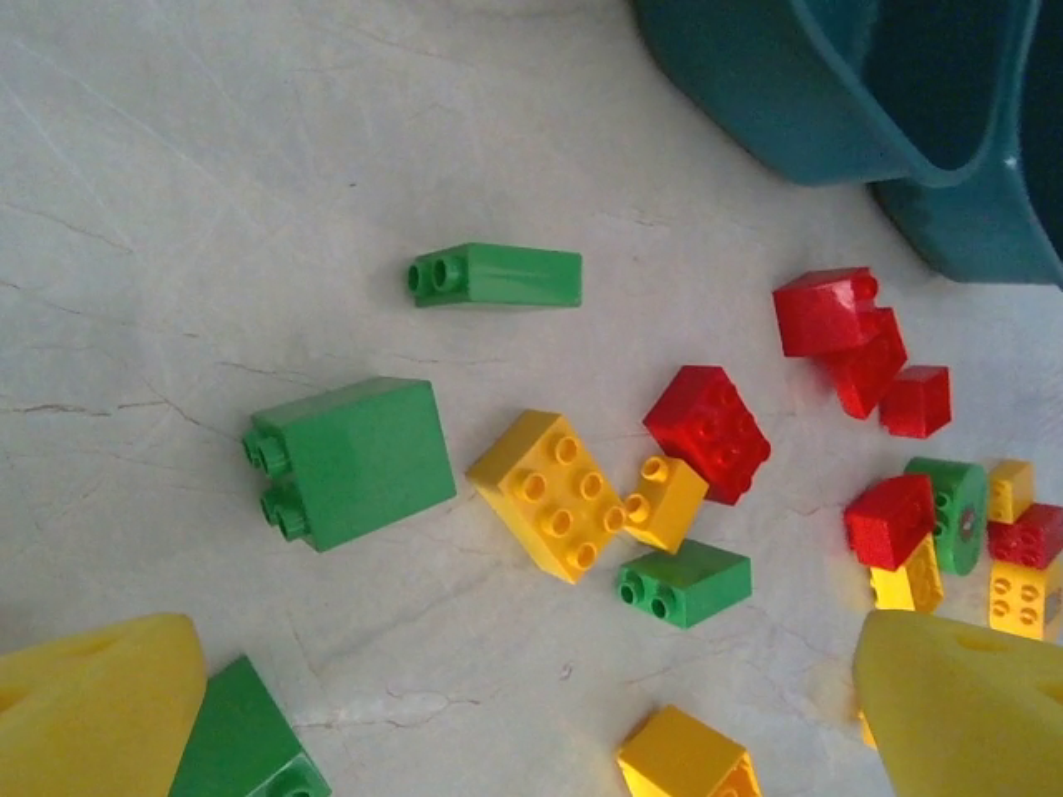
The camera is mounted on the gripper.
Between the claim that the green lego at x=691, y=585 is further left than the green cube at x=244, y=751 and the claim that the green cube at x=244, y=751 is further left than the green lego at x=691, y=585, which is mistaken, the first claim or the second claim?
the first claim
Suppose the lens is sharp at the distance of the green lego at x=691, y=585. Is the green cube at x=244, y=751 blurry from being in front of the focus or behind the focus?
in front of the focus
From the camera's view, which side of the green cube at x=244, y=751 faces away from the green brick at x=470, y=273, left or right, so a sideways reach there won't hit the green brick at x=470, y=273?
left
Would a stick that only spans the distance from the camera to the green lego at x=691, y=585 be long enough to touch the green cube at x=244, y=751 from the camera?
yes
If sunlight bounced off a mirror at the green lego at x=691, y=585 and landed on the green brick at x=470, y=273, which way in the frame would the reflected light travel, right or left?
left
